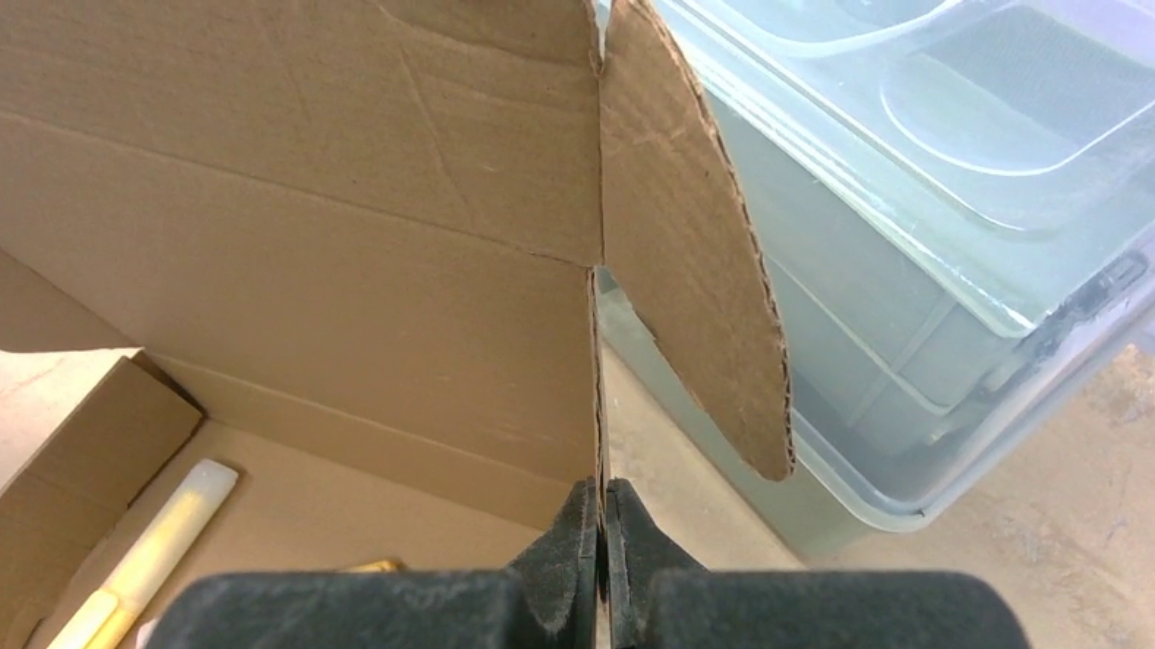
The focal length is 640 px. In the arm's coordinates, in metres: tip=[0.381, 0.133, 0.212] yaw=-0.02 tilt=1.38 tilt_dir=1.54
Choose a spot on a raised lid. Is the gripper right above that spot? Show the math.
Raised lid: at (316, 176)
Where the gripper would land: (593, 625)
Offset right in the picture ≈ -0.058 m
Offset up in the picture ≈ 0.040 m
Picture right, in the arm's axes = (cos(yaw), sin(yaw)) = (cos(-0.02), sin(-0.02)) = (1.000, -0.020)
Picture up, in the arm's axes = (-sin(yaw), cos(yaw)) = (0.020, 1.000)
Move = offset right · picture right + offset up · picture up = -0.058 · (1.000, -0.020) + 0.040 · (0.020, 1.000) = (-0.057, 0.041) m
Target = tip + move = (0.381, 0.133) + (-0.057, 0.041) = (0.324, 0.174) m
Length of the move = √((-0.057)² + 0.041²) = 0.070 m
Lined up (within 0.02 m)? 0.070 ≥ 0.02, so no
